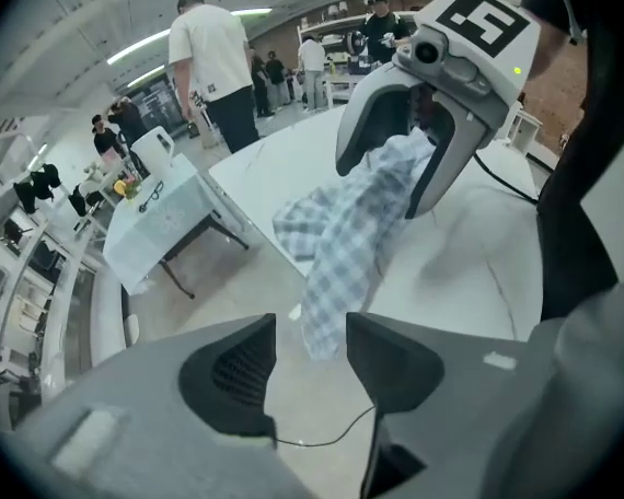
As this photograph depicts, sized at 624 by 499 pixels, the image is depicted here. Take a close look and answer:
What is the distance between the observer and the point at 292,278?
1014 mm

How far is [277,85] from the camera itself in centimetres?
298.8

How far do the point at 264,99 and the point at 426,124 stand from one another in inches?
183.98

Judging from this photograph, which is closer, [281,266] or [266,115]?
[281,266]

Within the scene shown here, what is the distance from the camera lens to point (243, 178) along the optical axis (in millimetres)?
320

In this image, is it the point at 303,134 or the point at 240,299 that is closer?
the point at 303,134

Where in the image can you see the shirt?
(338,243)

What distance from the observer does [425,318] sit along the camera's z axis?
0.140 meters

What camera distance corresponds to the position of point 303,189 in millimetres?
266

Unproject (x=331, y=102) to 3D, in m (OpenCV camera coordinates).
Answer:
(0.247, -1.805, 1.573)

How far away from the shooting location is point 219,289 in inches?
40.75

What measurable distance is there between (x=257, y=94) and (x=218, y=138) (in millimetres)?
1457

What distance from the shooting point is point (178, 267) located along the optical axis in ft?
3.884

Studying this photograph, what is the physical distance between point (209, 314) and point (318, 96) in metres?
4.183

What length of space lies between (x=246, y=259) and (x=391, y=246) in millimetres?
1097

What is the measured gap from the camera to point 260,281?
3.383 feet

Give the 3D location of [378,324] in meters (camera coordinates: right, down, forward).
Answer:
(0.030, 0.035, 0.070)
